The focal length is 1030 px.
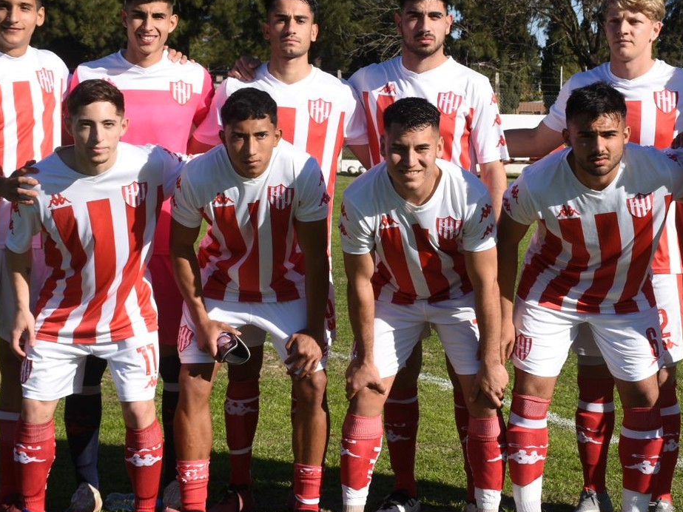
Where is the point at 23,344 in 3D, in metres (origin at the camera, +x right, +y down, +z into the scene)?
(-1.24, 0.34, 4.14)

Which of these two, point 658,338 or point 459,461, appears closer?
point 658,338

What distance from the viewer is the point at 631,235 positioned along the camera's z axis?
3.93 meters

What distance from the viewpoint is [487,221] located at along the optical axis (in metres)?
3.95

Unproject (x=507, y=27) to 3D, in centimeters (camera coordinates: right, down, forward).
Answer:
(548, -755, 3325)

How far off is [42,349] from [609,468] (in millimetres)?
2661

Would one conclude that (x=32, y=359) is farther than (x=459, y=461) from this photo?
No

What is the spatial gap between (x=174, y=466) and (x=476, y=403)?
1.56 meters

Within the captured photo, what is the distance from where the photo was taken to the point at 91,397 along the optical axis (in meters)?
4.71

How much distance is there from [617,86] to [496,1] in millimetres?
29304

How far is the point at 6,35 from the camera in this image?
442 cm

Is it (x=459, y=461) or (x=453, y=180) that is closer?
(x=453, y=180)

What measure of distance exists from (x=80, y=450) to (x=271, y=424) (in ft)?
4.38

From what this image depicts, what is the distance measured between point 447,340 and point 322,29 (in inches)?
1190

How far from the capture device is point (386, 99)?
463 cm

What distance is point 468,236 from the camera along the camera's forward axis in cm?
393

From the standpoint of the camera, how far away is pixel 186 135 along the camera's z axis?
482 centimetres

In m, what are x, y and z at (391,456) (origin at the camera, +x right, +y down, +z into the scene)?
(0.22, 0.89, 4.56)

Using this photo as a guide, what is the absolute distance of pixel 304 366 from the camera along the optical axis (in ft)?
13.5

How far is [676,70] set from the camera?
14.6ft

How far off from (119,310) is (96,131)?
0.71 metres
